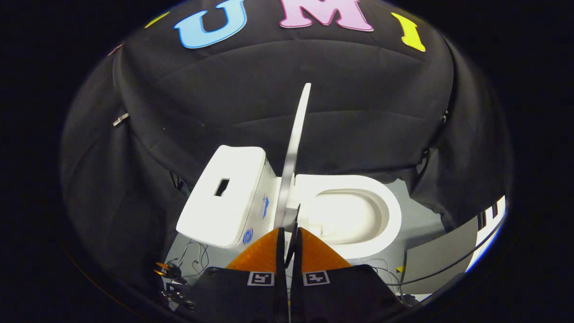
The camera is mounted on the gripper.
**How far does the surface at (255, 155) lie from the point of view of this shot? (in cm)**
46.8

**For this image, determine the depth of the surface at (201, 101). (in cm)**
55.9

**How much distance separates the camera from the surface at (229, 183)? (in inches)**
15.2

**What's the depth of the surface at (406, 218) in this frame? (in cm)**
75.9

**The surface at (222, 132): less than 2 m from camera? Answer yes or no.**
yes

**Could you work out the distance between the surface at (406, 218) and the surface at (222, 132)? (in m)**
1.311

